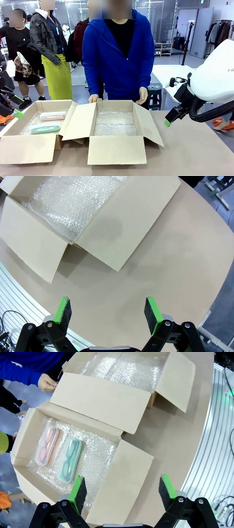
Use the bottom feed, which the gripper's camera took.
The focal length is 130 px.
distance camera the pink case at 47,446 49.2 centimetres
Need to know if the mint case at 70,459 is further from the camera than the point at 29,400. (yes/no) no
Estimate the distance that separates the point at 29,400 and the mint case at 70,459. 205.9 centimetres
Need to know the nearer one: the point at 169,448 or the point at 21,386. the point at 169,448
